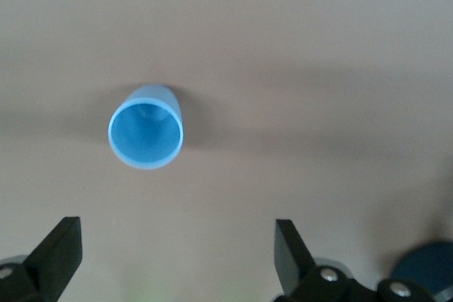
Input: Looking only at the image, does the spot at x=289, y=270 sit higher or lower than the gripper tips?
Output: lower
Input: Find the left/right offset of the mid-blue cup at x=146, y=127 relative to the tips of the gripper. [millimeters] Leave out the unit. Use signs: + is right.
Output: -59
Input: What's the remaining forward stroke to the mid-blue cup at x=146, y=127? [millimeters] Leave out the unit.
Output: 265
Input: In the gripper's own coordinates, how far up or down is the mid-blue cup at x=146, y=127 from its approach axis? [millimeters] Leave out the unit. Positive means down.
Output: -3
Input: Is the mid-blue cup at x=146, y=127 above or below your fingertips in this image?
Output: above
